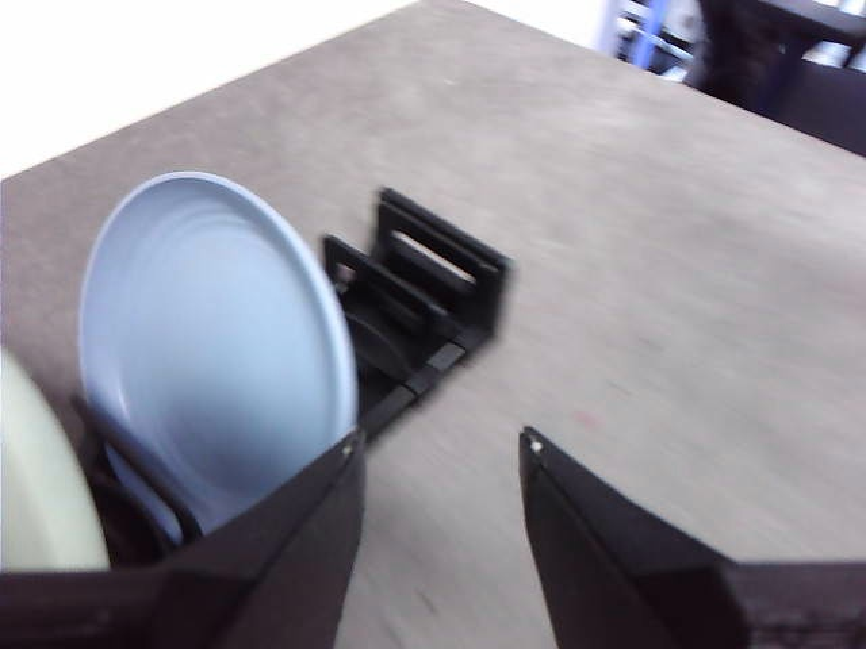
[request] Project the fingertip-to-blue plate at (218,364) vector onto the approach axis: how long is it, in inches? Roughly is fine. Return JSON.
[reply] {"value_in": 6}
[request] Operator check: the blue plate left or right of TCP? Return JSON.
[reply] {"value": "left"}
